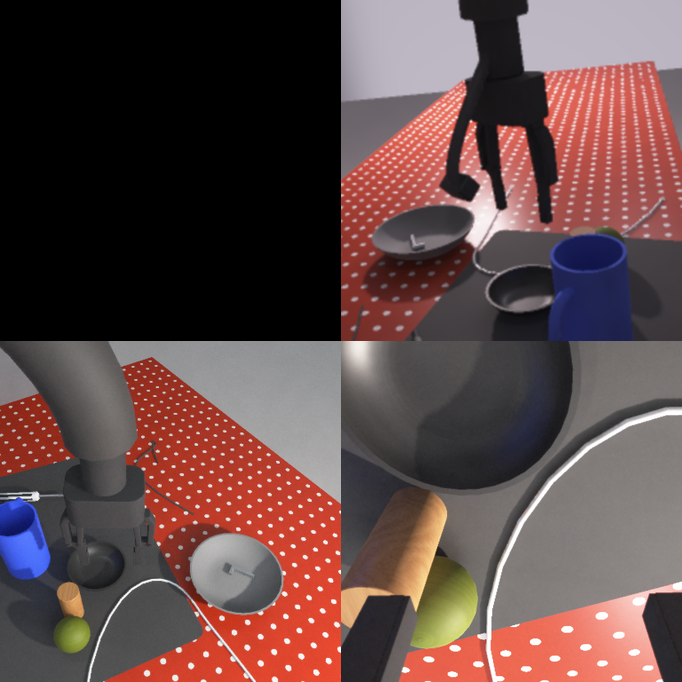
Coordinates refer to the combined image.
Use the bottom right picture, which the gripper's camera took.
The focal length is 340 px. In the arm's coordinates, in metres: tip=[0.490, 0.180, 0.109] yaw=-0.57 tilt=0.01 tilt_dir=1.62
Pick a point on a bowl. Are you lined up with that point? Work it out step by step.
Bowl: at (451, 397)
Going straight down, the gripper lands at: (530, 454)
Error right in the image ≈ -0.033 m
Error up in the image ≈ 0.029 m
Image right, in the arm's axes = (cos(yaw), sin(yaw)) = (cos(-0.57), sin(-0.57)) = (0.842, -0.540)
Image up, in the arm's axes = (-sin(yaw), cos(yaw)) = (0.540, 0.842)
Move = error right × image right + error up × image up = -0.033 × (0.842, -0.540) + 0.029 × (0.540, 0.842) = (-0.012, 0.042) m
New position = tip + move = (0.490, 0.180) + (-0.012, 0.042) = (0.478, 0.222) m
Distance to move = √((-0.012)² + 0.042²) = 0.044 m
Lined up (within 0.02 m)? 0.044 ≥ 0.02, so no
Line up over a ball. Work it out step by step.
Ball: at (445, 605)
Going straight down, the gripper lands at: (530, 454)
Error right in the image ≈ -0.043 m
Error up in the image ≈ -0.061 m
Image right, in the arm's axes = (cos(yaw), sin(yaw)) = (cos(-0.57), sin(-0.57)) = (0.842, -0.540)
Image up, in the arm's axes = (-sin(yaw), cos(yaw)) = (0.540, 0.842)
Move = error right × image right + error up × image up = -0.043 × (0.842, -0.540) + (-0.061) × (0.540, 0.842) = (-0.069, -0.028) m
New position = tip + move = (0.490, 0.180) + (-0.069, -0.028) = (0.421, 0.152) m
Distance to move = √((-0.069)² + (-0.028)²) = 0.074 m
Lined up before moving (within 0.02 m)? 0.074 ≥ 0.02, so no
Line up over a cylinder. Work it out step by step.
Cylinder: at (394, 553)
Going straight down, the gripper lands at: (530, 454)
Error right in the image ≈ -0.055 m
Error up in the image ≈ -0.018 m
Image right, in the arm's axes = (cos(yaw), sin(yaw)) = (cos(-0.57), sin(-0.57)) = (0.842, -0.540)
Image up, in the arm's axes = (-sin(yaw), cos(yaw)) = (0.540, 0.842)
Move = error right × image right + error up × image up = -0.055 × (0.842, -0.540) + (-0.018) × (0.540, 0.842) = (-0.056, 0.015) m
New position = tip + move = (0.490, 0.180) + (-0.056, 0.015) = (0.434, 0.195) m
Distance to move = √((-0.056)² + 0.015²) = 0.058 m
Lined up before moving (within 0.02 m)? 0.058 ≥ 0.02, so no
